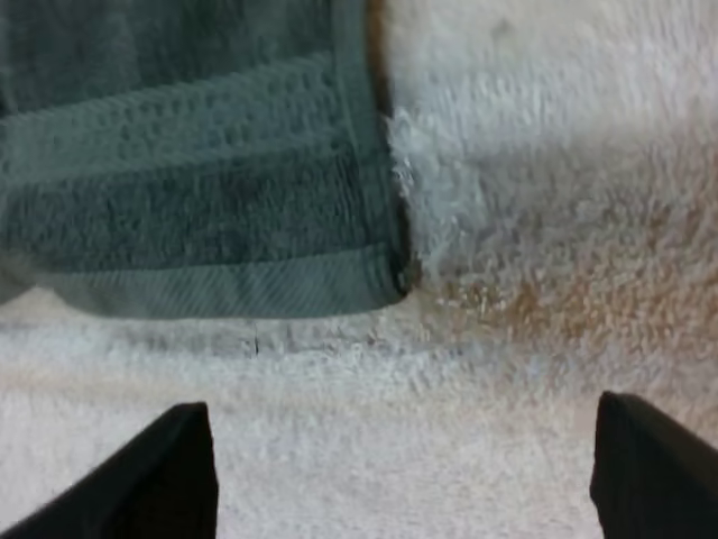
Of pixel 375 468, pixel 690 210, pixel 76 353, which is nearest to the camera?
pixel 690 210

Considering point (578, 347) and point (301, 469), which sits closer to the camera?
point (578, 347)

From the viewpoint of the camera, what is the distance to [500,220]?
18.0 cm

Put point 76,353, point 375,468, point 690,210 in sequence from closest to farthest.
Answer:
point 690,210, point 375,468, point 76,353

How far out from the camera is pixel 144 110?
0.22m

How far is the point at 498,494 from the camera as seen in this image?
7.63 inches

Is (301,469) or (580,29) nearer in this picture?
(580,29)

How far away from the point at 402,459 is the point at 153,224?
0.11 meters

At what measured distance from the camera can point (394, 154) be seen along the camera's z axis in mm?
190

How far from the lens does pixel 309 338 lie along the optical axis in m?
0.21

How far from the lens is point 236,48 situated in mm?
200

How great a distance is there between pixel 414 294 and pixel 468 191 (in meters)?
0.03

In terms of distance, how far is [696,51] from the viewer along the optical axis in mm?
156

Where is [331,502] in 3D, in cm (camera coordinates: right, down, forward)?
(-1.1, 7.1, 22.0)

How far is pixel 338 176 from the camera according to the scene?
193mm

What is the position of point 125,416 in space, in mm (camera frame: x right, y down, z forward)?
(-89, 50, 254)

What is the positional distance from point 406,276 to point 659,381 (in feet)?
0.23

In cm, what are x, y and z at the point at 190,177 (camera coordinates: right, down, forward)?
(-5.5, -3.2, 21.4)

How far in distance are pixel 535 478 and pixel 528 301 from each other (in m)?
0.05

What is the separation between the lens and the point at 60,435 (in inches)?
10.68

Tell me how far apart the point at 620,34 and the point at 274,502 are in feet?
0.57

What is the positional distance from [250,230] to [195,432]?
11.8cm

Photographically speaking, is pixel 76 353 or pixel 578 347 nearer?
pixel 578 347
